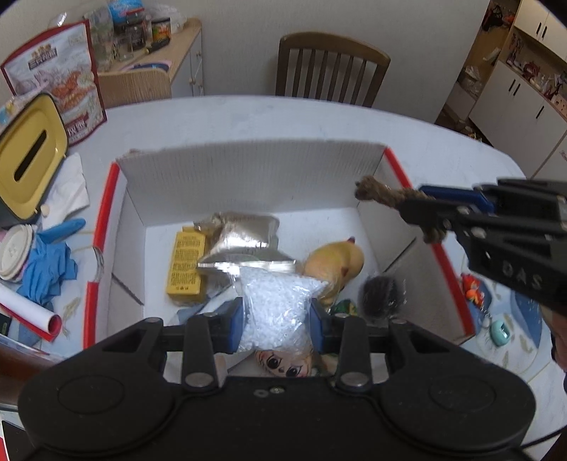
How far is the wooden chair seen at x=333, y=44 from me, looking through this camera (cm)? Roughly is fine. Format: JSON
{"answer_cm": 78}
How far is the yellow packet seen at x=186, y=266 from me, looking through this camera (cm)? Roughly is fine. Format: JSON
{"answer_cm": 23}
How far is the yellow plush toy seen at x=337, y=262 from me, looking through this camera (cm)? Roughly is fine. Format: JSON
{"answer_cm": 24}
How far is the brown scrunchie seen at x=383, y=192 from me, looking through this camera (cm)? Roughly is fine. Format: JSON
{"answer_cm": 17}
How far is point x=343, y=95 from me, looking through this camera (cm)? Roughly is fine. Format: JSON
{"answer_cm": 99}
